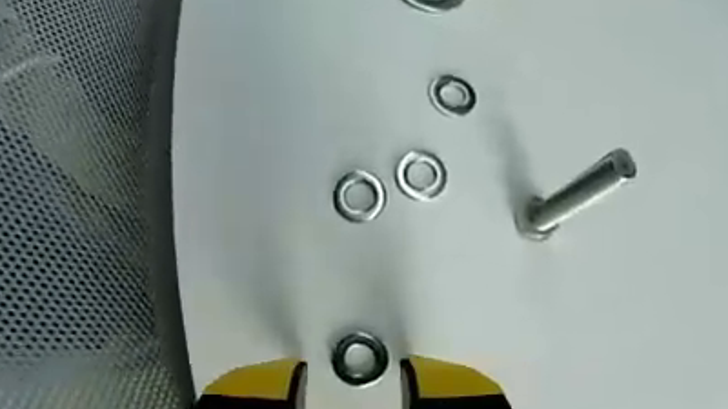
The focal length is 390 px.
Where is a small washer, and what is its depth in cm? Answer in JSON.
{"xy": [419, 159], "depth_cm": 14.7}
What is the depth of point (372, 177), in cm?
14.6
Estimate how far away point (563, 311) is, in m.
0.125
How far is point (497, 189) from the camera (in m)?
0.141
